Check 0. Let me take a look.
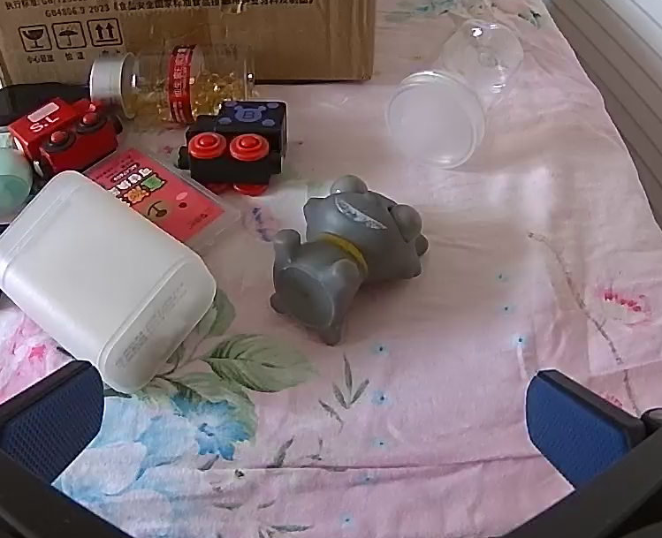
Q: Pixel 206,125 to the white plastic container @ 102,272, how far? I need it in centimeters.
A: 12.3 cm
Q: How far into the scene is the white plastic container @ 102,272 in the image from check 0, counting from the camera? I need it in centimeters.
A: 24.5 cm
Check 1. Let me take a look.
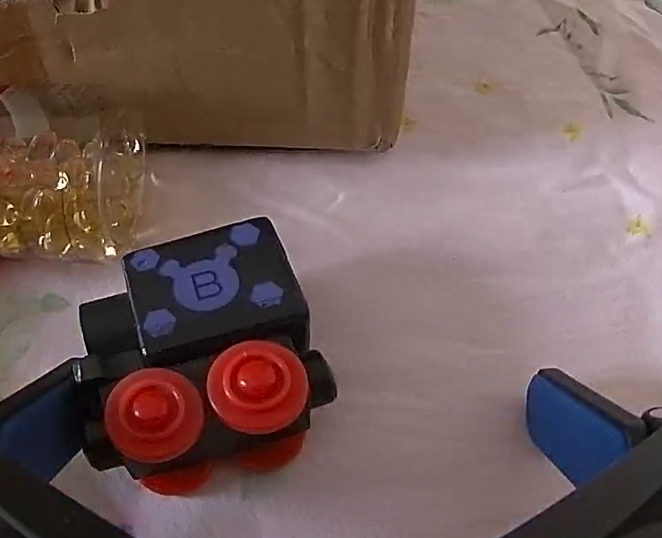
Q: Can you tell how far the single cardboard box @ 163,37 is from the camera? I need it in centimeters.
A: 15.2 cm
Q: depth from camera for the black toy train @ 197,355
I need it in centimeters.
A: 12.6 cm
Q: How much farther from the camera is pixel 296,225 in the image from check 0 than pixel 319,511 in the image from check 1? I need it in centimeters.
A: 18.7 cm
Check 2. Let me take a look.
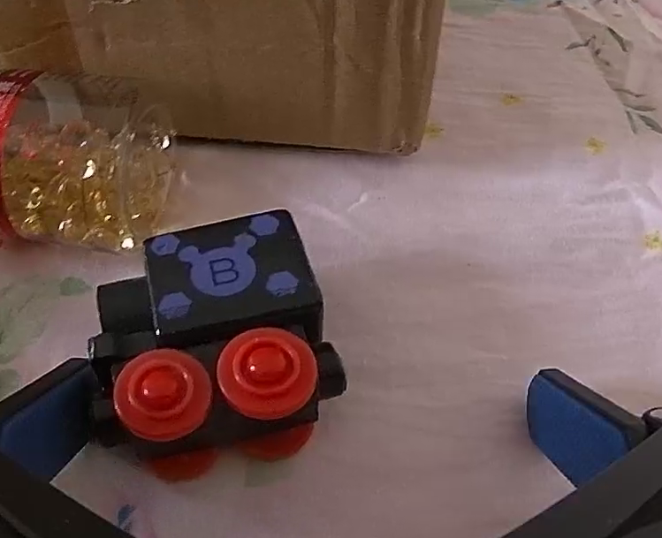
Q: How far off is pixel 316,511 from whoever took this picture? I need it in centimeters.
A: 13.8 cm
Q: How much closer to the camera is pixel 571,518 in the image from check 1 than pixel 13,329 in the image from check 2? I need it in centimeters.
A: 9.2 cm
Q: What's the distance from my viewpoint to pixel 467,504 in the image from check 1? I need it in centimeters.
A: 13.9 cm
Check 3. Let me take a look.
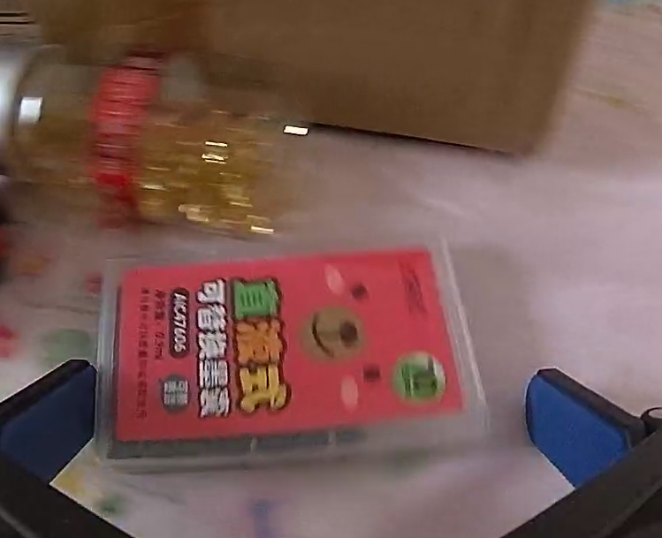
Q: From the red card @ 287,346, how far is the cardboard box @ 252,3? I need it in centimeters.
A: 8.5 cm
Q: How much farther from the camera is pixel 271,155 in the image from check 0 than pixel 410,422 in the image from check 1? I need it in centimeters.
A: 17.7 cm
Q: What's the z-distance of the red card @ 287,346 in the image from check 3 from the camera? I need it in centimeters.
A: 14.7 cm
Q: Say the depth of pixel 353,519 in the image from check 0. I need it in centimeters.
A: 22.6 cm
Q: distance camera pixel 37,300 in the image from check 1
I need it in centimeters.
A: 16.3 cm
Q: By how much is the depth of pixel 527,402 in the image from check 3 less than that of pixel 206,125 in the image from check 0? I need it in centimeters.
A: 18.9 cm
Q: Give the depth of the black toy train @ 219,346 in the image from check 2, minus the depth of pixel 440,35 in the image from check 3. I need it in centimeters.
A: -2.4 cm
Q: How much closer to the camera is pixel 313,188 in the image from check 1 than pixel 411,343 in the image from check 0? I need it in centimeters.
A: 9.3 cm
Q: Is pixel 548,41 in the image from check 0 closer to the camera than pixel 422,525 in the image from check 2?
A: no
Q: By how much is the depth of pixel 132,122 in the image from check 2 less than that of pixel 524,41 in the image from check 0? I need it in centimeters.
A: 27.9 cm
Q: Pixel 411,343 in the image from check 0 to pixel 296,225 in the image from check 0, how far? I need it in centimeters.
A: 8.7 cm
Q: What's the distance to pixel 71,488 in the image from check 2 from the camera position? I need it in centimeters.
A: 13.4 cm
